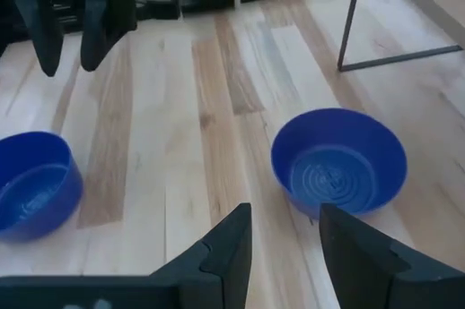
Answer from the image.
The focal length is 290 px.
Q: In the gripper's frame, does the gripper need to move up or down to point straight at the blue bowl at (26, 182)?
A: down
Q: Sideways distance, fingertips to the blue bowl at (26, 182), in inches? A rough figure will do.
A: 10 in left
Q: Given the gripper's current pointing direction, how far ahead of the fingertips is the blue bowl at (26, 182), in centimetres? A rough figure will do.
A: 19 cm
